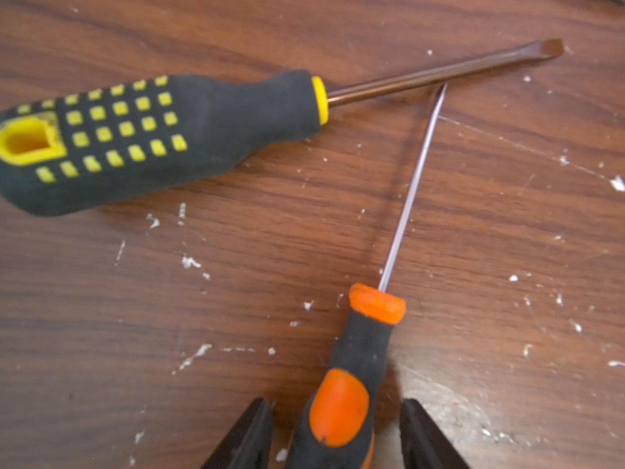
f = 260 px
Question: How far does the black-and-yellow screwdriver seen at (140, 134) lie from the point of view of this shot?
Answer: 7.5 cm.

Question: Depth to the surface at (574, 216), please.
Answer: 9.6 cm.

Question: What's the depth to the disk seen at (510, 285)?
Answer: I can't tell, because I don't see any disk.

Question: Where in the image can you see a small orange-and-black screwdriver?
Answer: (362, 349)

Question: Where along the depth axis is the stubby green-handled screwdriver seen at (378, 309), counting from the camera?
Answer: This photo doesn't show any stubby green-handled screwdriver.

